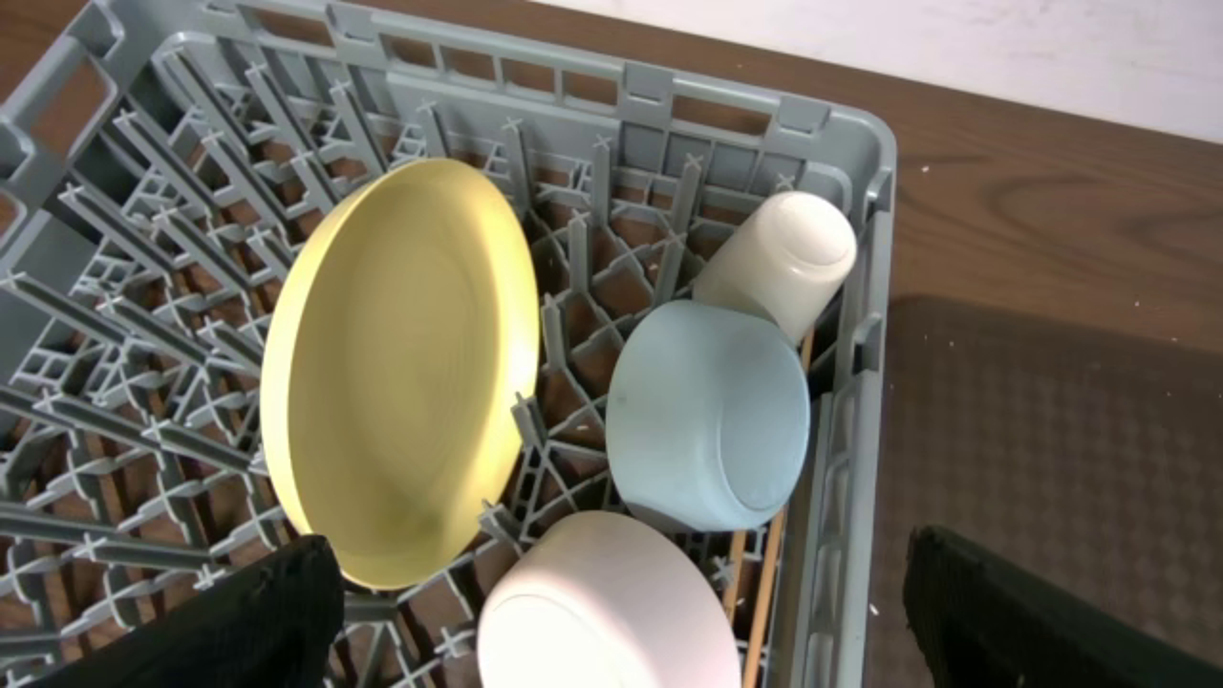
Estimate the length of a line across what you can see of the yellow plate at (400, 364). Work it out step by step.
Physical span ≈ 17.2 cm
Opposite edges: (346, 576), (452, 162)
Span in pixels = √((452 - 346)² + (576 - 162)²) = 427 px
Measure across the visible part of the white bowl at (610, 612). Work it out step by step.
Physical span ≈ 9.5 cm
Opposite edges: (490, 599), (717, 599)
Span in pixels = 717 - 490 = 227 px
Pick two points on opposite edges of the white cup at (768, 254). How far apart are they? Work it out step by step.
Physical span ≈ 6.2 cm
Opposite edges: (735, 232), (832, 297)
Span in pixels = √((832 - 735)² + (297 - 232)²) = 117 px
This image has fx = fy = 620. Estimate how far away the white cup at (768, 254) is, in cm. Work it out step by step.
Distance from the camera = focal length · physical span / span in pixels = 620 · 6.2 / 117 = 32.9 cm
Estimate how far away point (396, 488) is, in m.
0.279
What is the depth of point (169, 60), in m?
0.394
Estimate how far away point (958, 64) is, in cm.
48.8
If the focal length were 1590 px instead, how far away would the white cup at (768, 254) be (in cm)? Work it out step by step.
Distance from the camera = focal length · physical span / span in pixels = 1590 · 6.2 / 117 = 84.3 cm
